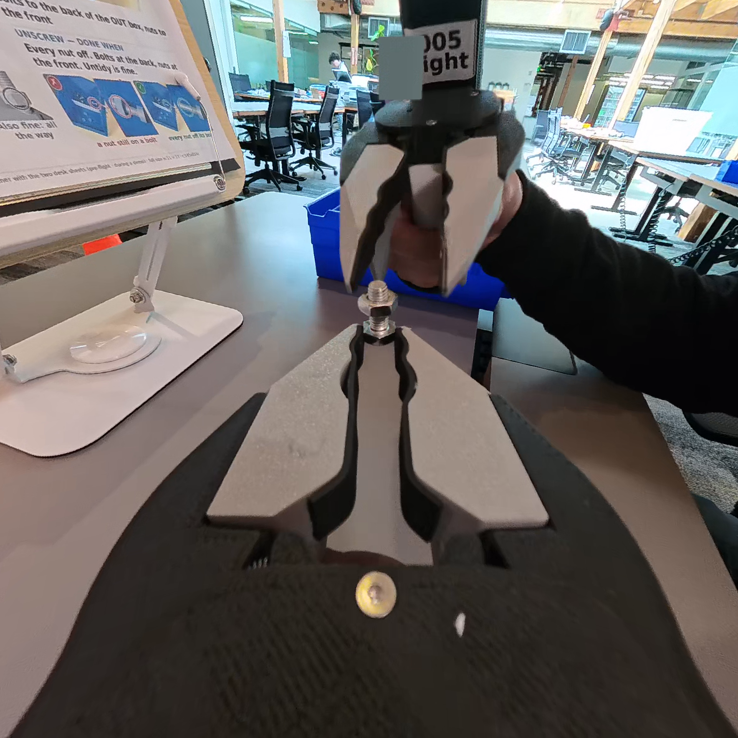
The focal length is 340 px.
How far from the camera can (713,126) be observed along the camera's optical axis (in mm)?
3842

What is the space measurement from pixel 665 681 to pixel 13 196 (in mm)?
317

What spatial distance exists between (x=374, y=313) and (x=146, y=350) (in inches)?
12.05

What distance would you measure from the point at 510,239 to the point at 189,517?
276 millimetres

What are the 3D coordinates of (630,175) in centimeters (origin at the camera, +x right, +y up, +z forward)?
(286.4, 212.6, 351.9)

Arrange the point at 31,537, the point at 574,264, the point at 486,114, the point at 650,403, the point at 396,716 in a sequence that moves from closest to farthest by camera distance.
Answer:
the point at 396,716, the point at 486,114, the point at 31,537, the point at 574,264, the point at 650,403

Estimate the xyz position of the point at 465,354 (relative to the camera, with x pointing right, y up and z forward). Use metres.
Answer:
(0.111, 0.018, 0.381)

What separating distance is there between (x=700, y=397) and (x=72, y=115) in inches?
21.63

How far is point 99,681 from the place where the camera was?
4.6cm

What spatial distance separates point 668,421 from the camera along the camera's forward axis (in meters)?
1.409

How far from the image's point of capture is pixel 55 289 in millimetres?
434

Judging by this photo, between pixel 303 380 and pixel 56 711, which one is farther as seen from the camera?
pixel 303 380

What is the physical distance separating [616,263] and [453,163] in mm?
201

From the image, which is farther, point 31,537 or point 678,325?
point 678,325

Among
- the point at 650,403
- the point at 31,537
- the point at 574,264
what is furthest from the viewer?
the point at 650,403

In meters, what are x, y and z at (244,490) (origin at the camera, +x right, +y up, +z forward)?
(-0.025, -0.025, 0.071)

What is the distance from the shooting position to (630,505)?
9.78 inches

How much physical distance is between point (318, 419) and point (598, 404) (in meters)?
0.345

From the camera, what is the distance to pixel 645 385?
1.054ft

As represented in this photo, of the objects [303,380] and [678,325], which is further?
[678,325]

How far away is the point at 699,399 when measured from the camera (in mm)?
309

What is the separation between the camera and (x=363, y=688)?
4.3cm

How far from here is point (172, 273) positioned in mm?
487
